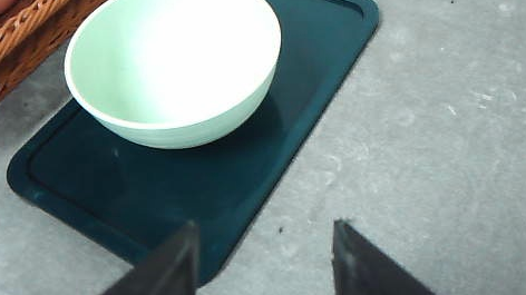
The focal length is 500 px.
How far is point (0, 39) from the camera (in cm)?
33.0
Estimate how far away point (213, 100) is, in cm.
35.6
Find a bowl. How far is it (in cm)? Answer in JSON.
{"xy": [171, 62], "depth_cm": 36.6}
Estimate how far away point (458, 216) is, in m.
0.30
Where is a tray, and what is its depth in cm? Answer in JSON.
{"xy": [126, 194], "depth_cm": 32.0}
